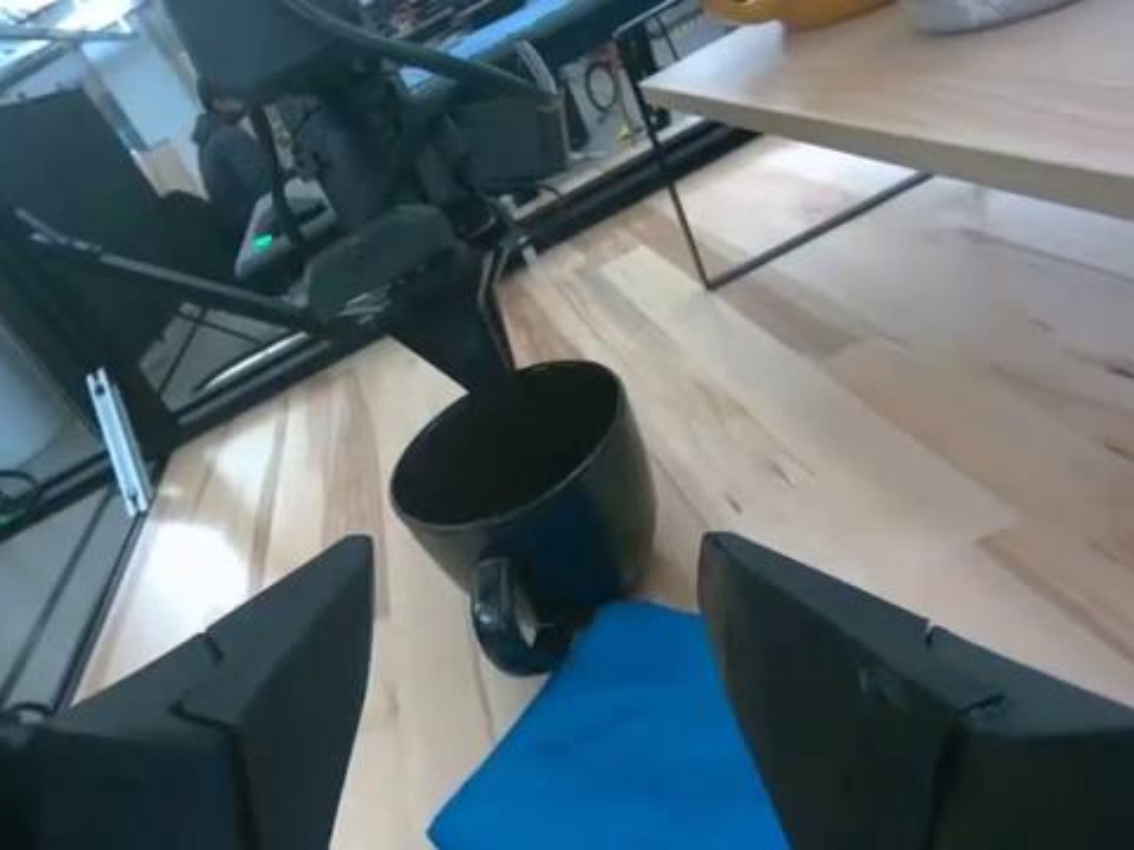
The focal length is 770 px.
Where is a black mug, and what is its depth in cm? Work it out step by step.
Position in the image: (520, 475)
Opposite edges: (474, 393), (605, 600)
Size in pixels = √((605 − 474)² + (600 − 393)²) = 245 px
True size ≈ 11.4 cm
Depth = focal length × true size ÷ size in pixels = 770 × 11.4 ÷ 245 = 35.8 cm
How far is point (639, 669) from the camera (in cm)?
29.3
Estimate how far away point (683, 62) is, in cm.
45.4
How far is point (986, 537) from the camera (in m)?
0.28
